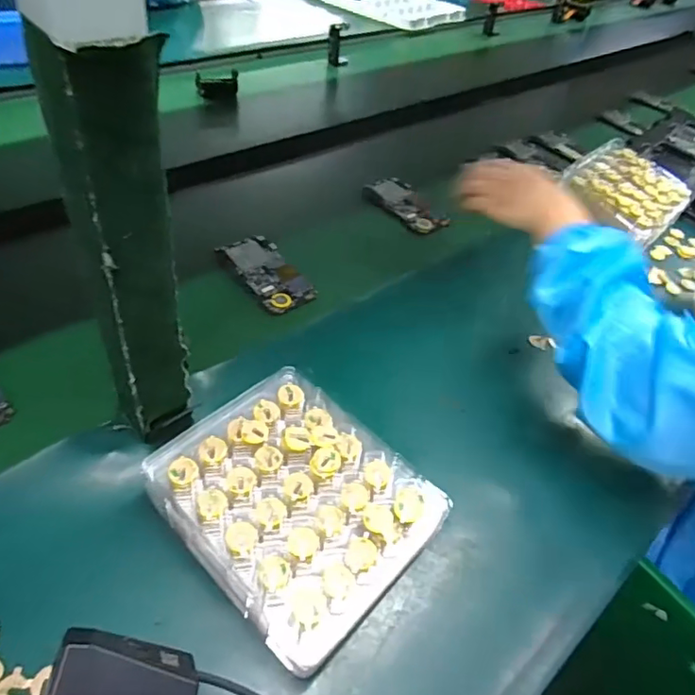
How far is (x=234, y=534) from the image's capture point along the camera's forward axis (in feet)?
1.161

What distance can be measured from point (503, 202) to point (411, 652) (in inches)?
17.47

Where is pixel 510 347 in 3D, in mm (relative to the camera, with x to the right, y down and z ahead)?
(177, -1, 588)

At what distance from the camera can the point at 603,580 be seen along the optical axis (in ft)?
1.336

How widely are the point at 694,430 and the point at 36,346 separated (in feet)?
1.848

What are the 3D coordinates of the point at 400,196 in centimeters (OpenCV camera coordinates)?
(7.4, -20.8, 74.5)

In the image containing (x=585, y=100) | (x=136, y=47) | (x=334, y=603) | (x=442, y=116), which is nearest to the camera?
(x=136, y=47)

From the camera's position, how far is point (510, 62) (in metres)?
1.331

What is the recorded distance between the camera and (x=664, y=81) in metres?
1.201

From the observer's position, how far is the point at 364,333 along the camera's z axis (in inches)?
22.33

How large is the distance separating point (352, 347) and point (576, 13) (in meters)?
1.340

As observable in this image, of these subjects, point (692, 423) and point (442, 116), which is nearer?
point (692, 423)

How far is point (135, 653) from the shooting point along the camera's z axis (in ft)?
0.899

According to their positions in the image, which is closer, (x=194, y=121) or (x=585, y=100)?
(x=194, y=121)

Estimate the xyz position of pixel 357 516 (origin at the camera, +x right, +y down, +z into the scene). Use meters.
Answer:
(0.007, 0.116, 0.373)

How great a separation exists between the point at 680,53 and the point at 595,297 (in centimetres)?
122.3

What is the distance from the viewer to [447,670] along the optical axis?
37.0 cm

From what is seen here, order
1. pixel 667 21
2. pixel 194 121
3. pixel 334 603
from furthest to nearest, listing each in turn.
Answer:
pixel 667 21, pixel 194 121, pixel 334 603

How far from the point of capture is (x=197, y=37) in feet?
3.790

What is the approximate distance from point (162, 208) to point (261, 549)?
8.61 inches

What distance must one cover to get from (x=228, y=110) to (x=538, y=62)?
971mm

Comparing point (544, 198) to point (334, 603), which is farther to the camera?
point (544, 198)

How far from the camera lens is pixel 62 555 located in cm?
38.1
